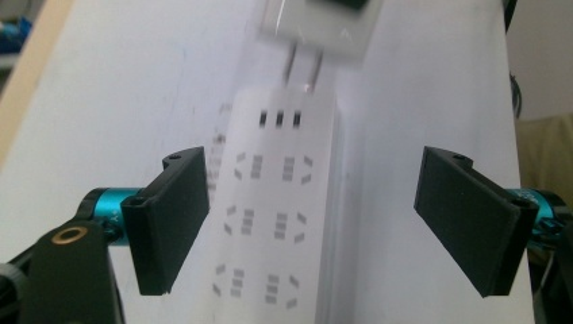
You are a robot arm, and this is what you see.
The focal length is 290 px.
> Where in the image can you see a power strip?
(277,216)
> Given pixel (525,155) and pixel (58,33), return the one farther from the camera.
Pixel (58,33) is further.
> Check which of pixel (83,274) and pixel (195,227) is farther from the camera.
Probably pixel (195,227).
